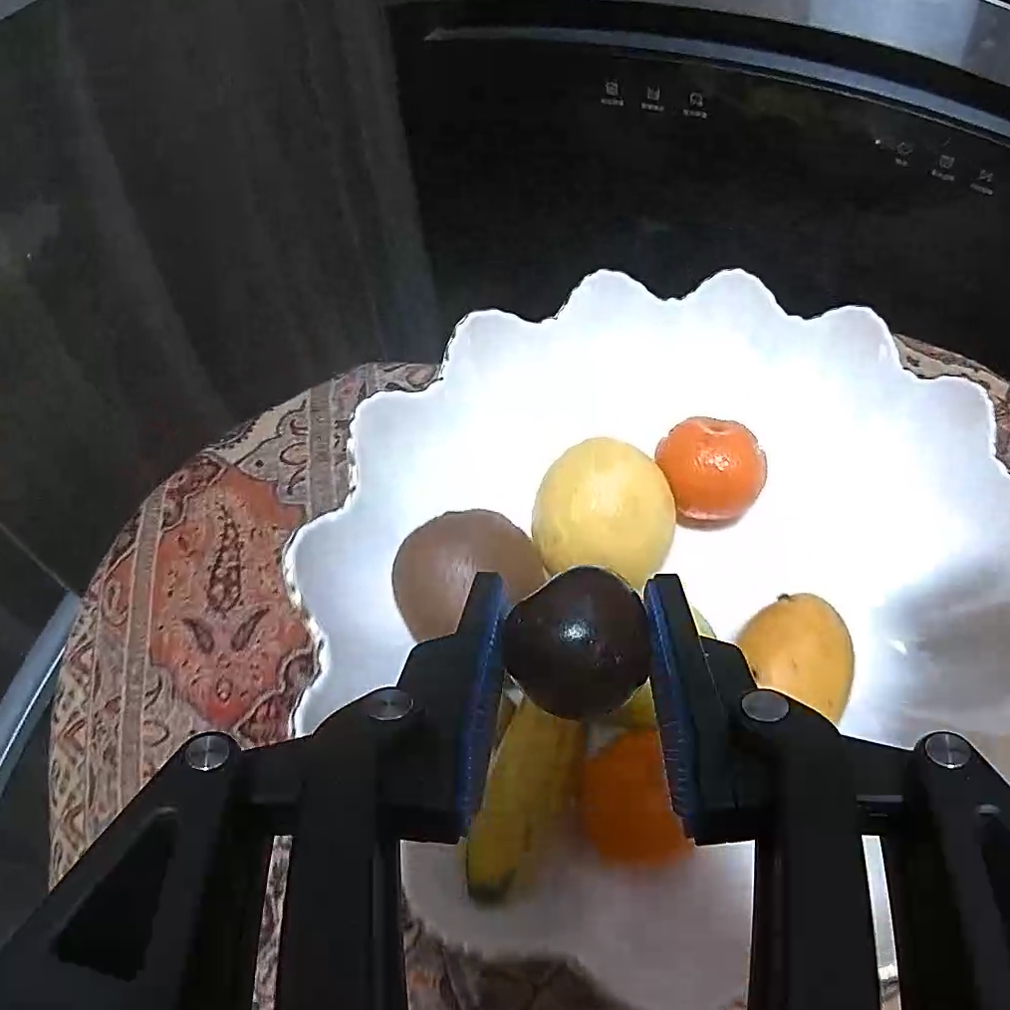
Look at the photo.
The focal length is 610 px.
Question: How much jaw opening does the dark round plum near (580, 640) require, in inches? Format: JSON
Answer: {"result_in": 1}

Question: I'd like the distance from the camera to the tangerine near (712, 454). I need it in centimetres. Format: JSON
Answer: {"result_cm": 24}

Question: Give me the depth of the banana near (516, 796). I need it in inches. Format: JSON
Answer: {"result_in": 6}

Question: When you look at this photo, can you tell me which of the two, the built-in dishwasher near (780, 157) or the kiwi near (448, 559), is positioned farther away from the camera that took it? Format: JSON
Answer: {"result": "built-in dishwasher"}

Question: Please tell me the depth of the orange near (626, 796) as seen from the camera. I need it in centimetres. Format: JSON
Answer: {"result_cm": 16}

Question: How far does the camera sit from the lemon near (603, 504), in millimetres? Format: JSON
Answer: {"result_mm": 211}

